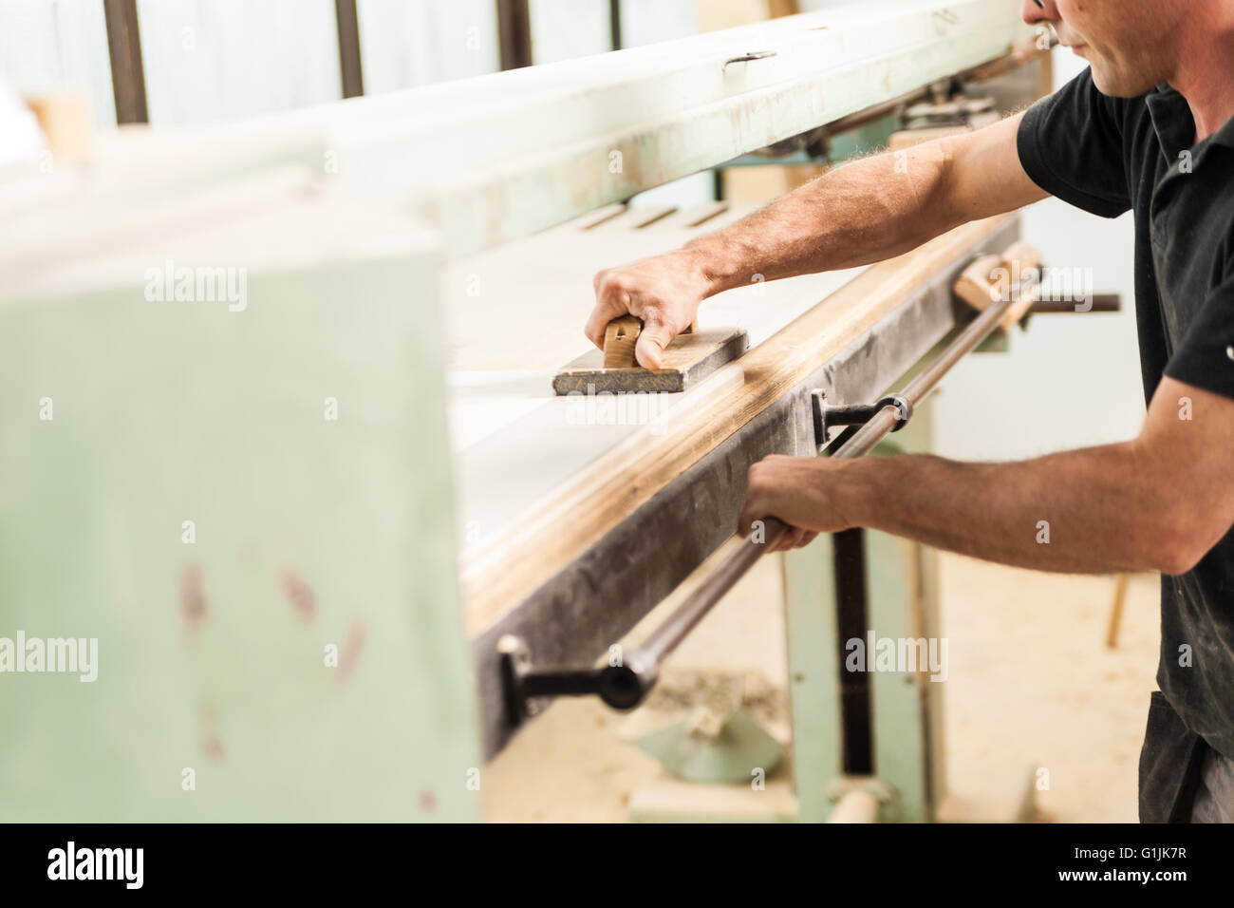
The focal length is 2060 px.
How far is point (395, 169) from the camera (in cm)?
157.4
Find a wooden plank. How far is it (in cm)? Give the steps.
Location: (691, 428)
Edge pixels: (465, 599), (1013, 214)
Size in the image = √((1013 − 465)² + (599 − 214)²) = 670 px
Actual size ≈ 60.0 cm
Distance from the camera = focal length × actual size / size in the image = 2060 × 60.0 / 670 = 184.5 cm
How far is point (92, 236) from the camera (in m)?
1.439
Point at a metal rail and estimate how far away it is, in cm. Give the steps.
Location: (724, 575)
Edge pixels: (514, 719), (1017, 296)
Size in the image = √((1017 − 514)² + (719 − 296)²) = 657 px
Actual size ≈ 52.0 cm
Distance from the camera = focal length × actual size / size in the image = 2060 × 52.0 / 657 = 163.0 cm
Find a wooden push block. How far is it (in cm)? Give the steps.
Location: (634, 377)
Edge pixels: (553, 379), (748, 342)
Size in the image = √((748 − 553)² + (379 − 342)²) = 198 px
Actual size ≈ 19.3 cm
Distance from the camera = focal length × actual size / size in the image = 2060 × 19.3 / 198 = 200.8 cm
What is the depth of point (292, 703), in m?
1.489
